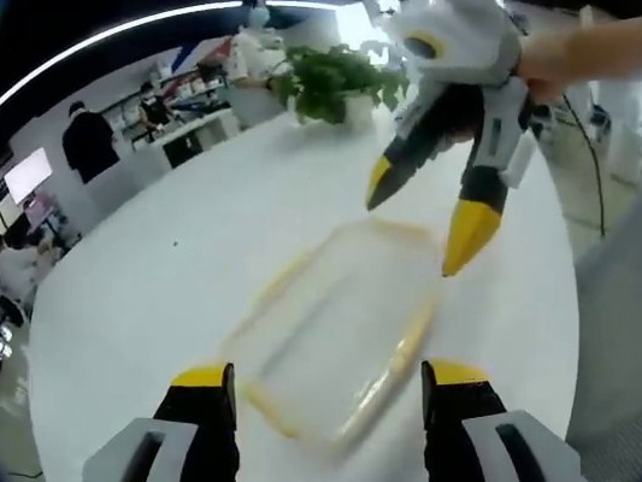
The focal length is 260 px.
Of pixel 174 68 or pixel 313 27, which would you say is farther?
pixel 313 27

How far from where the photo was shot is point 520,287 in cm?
20.4

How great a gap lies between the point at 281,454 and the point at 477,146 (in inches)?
9.94

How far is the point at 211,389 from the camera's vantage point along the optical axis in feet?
0.256

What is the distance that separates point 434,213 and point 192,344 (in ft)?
1.131

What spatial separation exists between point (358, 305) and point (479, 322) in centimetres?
12.0

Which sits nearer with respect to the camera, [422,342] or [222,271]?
[422,342]

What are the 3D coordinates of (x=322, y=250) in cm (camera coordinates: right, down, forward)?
(0.1, 1.1, 31.6)

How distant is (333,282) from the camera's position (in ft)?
0.888

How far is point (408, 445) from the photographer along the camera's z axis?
13.1 cm

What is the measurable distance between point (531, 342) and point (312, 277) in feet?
0.789

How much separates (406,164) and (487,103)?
8.6cm

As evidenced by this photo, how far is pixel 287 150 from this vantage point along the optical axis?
2.216ft

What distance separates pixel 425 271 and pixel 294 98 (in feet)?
2.045

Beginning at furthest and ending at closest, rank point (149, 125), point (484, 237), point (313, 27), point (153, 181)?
1. point (313, 27)
2. point (149, 125)
3. point (153, 181)
4. point (484, 237)

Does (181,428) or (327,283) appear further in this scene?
(327,283)

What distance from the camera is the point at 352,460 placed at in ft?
0.428

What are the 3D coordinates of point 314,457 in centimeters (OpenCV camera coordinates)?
(-0.6, 15.8, 13.7)

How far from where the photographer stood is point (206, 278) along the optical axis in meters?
0.317

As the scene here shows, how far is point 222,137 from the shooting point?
2.822 meters

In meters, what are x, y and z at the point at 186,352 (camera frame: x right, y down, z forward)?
(-0.146, 0.119, 0.228)

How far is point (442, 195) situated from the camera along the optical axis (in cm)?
35.8

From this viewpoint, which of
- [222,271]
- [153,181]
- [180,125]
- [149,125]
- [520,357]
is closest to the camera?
[520,357]
